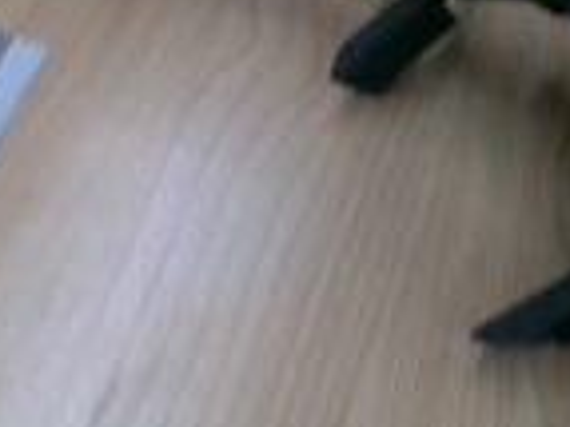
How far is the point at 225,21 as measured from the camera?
1.035ft

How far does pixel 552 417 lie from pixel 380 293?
0.06 m

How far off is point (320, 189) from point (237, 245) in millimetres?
34

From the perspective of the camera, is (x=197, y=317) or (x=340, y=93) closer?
(x=197, y=317)

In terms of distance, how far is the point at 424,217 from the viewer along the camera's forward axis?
0.28 meters

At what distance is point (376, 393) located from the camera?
256 mm

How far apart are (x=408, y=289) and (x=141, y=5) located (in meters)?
0.14

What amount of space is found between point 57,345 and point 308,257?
0.267ft

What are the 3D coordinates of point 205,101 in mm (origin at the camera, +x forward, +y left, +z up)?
(298, 28, 39)

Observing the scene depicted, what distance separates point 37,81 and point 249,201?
0.09 m

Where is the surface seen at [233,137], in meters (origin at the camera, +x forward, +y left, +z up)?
(0.293, 0.018, 0.026)

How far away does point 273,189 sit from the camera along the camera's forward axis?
0.934 feet

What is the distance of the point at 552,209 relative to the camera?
28.7 cm

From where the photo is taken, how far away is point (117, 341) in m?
0.26

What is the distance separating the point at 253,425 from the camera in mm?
249

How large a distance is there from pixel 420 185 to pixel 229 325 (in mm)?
79

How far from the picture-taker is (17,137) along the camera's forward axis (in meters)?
0.29

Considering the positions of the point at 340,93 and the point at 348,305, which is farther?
the point at 340,93

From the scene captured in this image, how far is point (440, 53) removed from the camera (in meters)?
0.31

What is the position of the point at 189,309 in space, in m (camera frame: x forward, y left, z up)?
(0.263, 0.030, -0.029)
